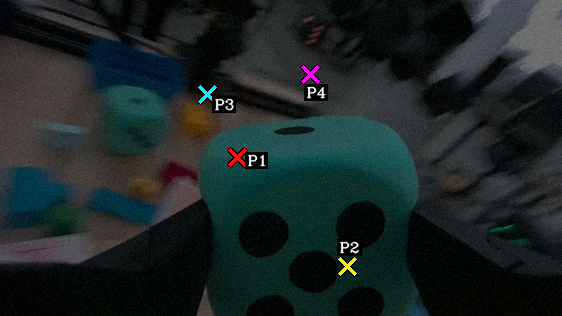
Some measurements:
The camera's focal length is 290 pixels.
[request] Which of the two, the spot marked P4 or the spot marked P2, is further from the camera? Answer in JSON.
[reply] {"estimate": "spot marked P4"}
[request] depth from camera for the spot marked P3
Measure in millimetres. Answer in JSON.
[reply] {"estimate_mm": 688}
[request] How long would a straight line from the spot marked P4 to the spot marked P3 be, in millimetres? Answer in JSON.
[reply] {"estimate_mm": 3562}
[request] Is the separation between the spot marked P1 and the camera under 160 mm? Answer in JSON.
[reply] {"estimate": true}
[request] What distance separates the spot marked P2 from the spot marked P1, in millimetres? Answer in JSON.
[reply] {"estimate_mm": 49}
